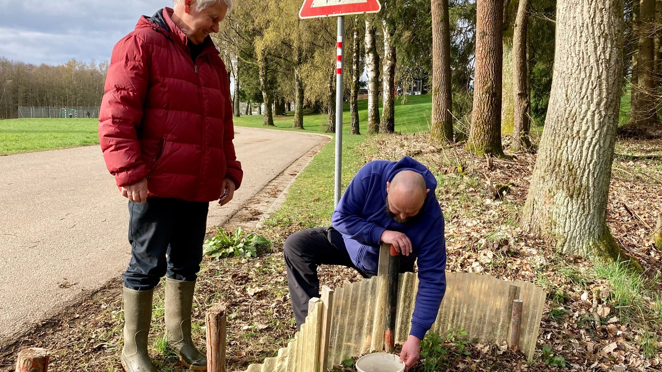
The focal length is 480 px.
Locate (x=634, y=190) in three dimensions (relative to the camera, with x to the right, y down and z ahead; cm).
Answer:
(492, 8, 762)

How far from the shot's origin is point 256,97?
47.8 metres

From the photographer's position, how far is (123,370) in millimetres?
2657

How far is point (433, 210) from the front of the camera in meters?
2.76

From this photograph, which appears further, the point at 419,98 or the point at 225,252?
the point at 419,98

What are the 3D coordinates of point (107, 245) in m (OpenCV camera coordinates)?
(-2.22, 0.59, 4.86)

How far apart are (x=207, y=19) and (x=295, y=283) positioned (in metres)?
1.64

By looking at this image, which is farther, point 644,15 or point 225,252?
point 644,15

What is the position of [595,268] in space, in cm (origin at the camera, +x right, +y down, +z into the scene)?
(225, 70, 401)

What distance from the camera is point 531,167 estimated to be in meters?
7.67

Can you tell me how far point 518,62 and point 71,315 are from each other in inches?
382

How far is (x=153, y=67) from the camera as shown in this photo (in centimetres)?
239

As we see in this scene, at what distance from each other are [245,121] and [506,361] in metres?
37.8

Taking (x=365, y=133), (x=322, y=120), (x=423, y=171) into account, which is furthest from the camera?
(x=322, y=120)

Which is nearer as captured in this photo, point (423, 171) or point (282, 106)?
point (423, 171)

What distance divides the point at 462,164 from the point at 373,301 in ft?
15.8

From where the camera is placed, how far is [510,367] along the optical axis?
9.53ft

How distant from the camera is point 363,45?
2457 cm

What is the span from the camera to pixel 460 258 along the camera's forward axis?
4375 millimetres

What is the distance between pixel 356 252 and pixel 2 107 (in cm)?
7390

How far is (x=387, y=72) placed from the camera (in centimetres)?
1915

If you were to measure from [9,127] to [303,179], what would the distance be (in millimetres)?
20243

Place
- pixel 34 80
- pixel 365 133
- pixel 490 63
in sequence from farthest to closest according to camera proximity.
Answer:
pixel 34 80 → pixel 365 133 → pixel 490 63
